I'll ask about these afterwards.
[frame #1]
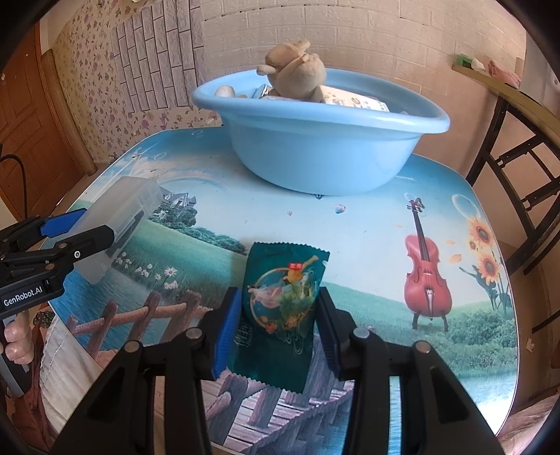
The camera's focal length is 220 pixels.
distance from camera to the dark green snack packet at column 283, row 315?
approx. 111 mm
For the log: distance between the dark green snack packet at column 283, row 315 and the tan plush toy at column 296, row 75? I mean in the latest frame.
approx. 151 mm
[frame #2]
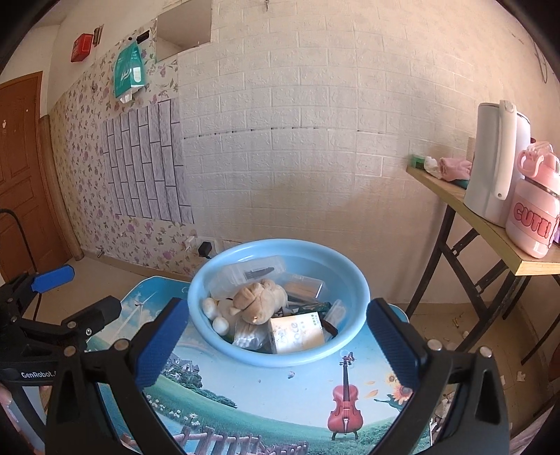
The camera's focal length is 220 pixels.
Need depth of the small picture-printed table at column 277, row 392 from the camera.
approx. 230 mm
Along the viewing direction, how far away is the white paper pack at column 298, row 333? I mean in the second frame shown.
approx. 228 mm
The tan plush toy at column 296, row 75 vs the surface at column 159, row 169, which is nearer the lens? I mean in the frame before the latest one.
the tan plush toy at column 296, row 75
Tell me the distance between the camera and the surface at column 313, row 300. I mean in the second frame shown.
approx. 318 mm
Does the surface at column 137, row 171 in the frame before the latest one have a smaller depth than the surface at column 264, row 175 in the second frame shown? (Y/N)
Y
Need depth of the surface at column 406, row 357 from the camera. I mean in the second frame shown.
approx. 62 mm
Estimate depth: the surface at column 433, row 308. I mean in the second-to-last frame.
approx. 117 mm
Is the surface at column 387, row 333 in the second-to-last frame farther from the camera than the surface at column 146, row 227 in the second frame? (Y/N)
N
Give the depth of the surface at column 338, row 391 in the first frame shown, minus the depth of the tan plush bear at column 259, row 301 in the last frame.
-140 mm
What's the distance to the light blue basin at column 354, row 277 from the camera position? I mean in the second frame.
approx. 307 mm
